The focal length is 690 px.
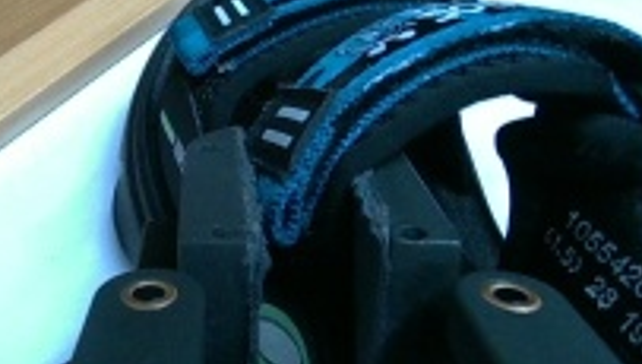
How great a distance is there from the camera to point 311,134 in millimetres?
89

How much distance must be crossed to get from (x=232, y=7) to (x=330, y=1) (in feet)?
0.068

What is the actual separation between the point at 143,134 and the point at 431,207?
0.086m

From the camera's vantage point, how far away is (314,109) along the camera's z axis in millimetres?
92

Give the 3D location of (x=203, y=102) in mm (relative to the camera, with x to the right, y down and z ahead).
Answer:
(-23, -15, 130)

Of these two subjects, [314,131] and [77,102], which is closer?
[314,131]

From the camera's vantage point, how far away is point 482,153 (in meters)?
0.204

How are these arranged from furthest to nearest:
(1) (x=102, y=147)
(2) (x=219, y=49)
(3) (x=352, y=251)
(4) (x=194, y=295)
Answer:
(1) (x=102, y=147)
(2) (x=219, y=49)
(3) (x=352, y=251)
(4) (x=194, y=295)

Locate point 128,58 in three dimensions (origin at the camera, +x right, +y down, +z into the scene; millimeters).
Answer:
(-60, -38, 207)

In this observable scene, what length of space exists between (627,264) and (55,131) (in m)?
0.148

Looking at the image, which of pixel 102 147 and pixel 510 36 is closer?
pixel 510 36

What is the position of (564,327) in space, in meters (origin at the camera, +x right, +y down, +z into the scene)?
(0.023, 0.014, 0.069)

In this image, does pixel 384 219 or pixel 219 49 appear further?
pixel 219 49

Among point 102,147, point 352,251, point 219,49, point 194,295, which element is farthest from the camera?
point 102,147

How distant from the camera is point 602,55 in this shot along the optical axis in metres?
0.103

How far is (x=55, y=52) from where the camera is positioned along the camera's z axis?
7.62 inches

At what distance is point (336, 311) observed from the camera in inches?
3.63

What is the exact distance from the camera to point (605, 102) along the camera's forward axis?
0.334 ft

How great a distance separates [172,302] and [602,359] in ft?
0.131

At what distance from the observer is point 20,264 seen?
0.160 meters

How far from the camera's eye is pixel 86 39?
0.651ft
